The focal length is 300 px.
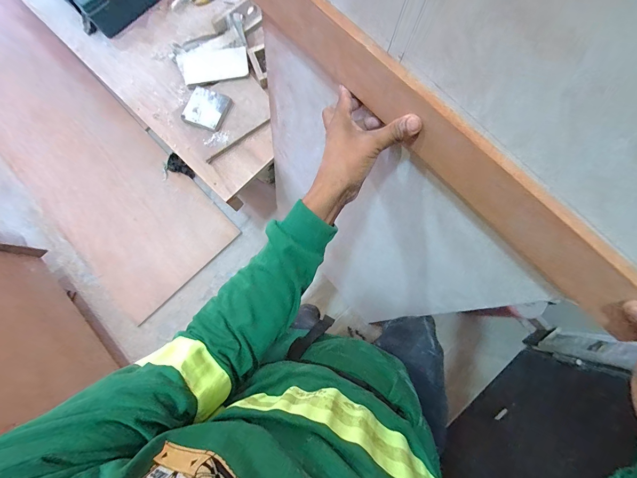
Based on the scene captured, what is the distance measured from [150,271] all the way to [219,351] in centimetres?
123.6

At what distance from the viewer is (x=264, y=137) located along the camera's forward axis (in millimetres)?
909

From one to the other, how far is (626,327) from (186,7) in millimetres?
1397

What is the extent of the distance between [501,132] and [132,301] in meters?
1.54

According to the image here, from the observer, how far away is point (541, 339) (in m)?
1.21

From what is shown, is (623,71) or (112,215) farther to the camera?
(112,215)

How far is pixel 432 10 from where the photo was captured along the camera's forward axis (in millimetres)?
281

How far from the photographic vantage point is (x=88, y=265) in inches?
56.15

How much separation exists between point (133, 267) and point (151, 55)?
89.8cm

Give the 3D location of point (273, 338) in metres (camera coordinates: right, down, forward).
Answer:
(-0.059, 0.131, 0.396)

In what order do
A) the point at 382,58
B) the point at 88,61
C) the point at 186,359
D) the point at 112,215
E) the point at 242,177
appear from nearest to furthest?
the point at 186,359 → the point at 382,58 → the point at 242,177 → the point at 88,61 → the point at 112,215

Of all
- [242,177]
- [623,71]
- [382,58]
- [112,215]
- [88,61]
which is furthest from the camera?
[112,215]

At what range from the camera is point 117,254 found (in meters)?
1.42

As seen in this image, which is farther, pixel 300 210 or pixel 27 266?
pixel 27 266

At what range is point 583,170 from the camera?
0.878 feet

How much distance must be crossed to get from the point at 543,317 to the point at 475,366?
1.138 feet

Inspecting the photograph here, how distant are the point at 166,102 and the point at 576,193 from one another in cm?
105.8

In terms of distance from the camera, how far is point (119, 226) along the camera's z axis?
1.44 meters

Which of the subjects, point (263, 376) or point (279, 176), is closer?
point (263, 376)

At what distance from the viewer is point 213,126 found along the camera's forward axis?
89.9cm

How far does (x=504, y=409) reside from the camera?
107.8 cm

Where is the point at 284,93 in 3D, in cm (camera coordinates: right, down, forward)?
(-6.7, -28.5, 59.0)

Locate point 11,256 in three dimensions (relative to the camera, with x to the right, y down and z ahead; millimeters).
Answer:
(-1155, 65, 1132)
